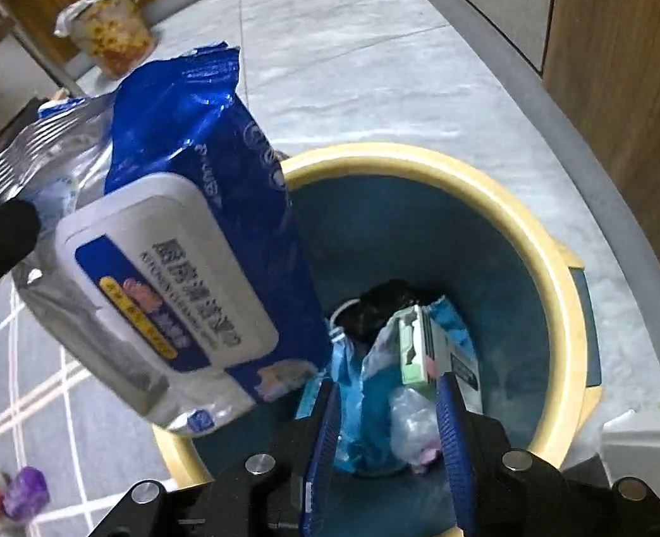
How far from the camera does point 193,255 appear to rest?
12.3cm

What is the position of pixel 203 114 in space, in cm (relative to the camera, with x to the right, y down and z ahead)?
(-3.9, -4.6, 10.6)

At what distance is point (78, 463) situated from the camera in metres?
0.260

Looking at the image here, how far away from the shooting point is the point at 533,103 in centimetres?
48.3

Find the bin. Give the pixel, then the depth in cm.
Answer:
(569, 318), 16.5 cm

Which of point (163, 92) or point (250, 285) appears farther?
point (250, 285)

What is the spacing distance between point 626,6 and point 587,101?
146mm

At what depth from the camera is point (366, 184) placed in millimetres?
257

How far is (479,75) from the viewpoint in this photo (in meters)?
0.591

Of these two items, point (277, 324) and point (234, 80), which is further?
point (277, 324)

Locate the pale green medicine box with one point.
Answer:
[415, 347]

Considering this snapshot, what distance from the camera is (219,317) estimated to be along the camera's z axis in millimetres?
143

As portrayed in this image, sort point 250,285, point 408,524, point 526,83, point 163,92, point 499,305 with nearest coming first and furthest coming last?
point 163,92
point 250,285
point 408,524
point 499,305
point 526,83

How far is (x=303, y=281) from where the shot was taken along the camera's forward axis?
0.159 meters

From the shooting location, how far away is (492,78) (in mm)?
581

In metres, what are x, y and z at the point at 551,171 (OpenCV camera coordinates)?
(0.312, -0.146, 0.482)

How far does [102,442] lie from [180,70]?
0.290 m

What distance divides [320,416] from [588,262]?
46.1cm

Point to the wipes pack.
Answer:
(180,280)

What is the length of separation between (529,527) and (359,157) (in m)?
0.227
